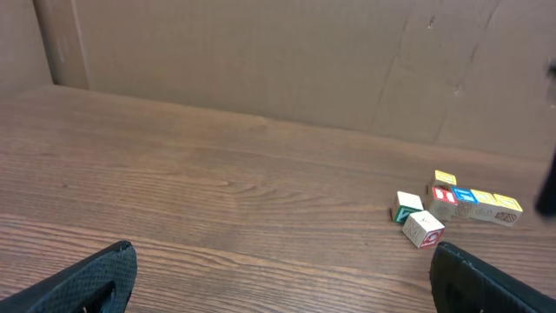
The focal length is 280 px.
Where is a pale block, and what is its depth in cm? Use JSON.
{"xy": [510, 209], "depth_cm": 38.8}
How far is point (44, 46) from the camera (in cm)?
59.2
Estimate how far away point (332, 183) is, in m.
0.436
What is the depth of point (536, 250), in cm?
36.6
